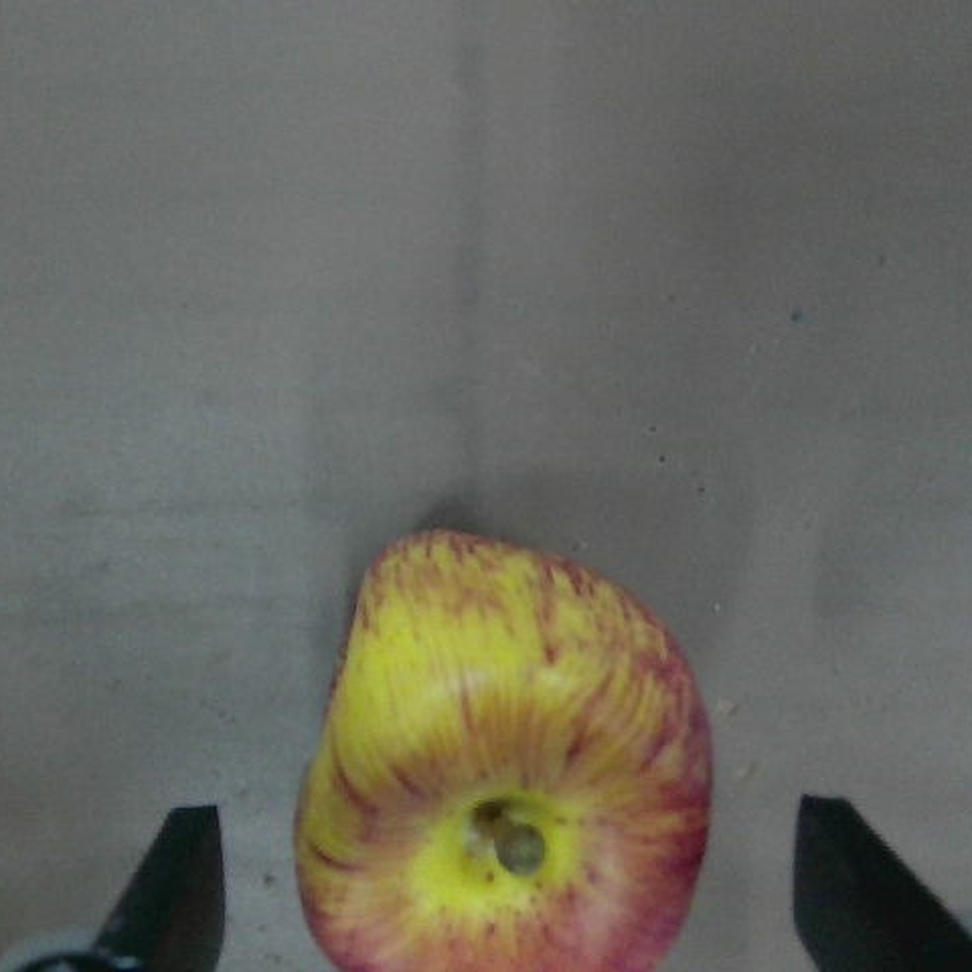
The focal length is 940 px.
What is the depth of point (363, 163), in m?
0.18
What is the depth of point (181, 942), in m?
0.12
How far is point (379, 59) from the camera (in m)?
0.17
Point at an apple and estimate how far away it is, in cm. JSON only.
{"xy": [503, 815], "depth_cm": 12.7}
